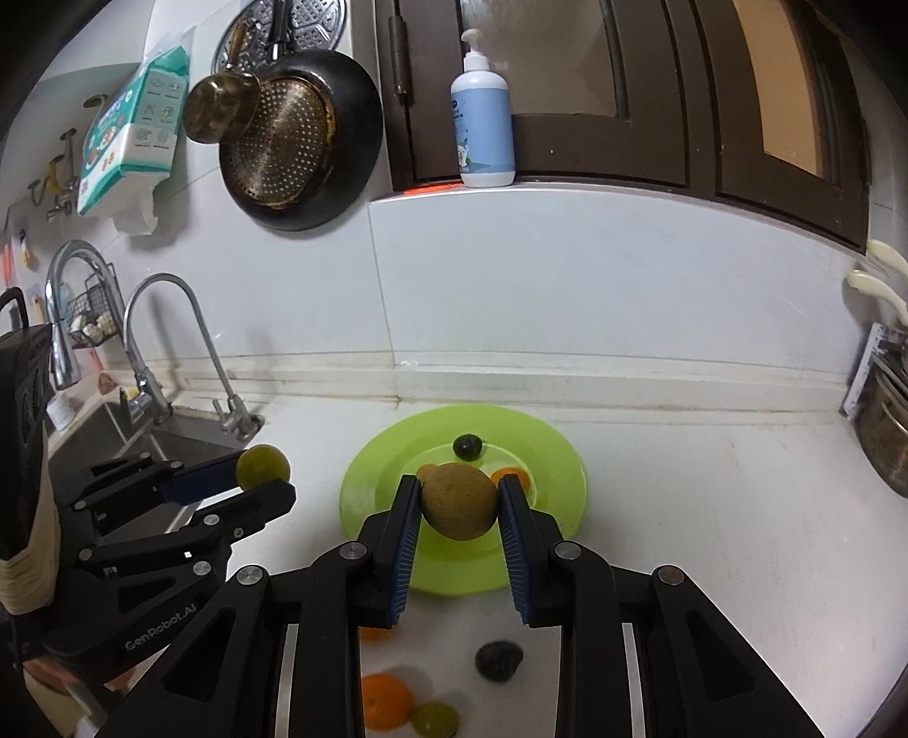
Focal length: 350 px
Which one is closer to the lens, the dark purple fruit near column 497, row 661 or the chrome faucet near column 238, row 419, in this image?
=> The dark purple fruit.
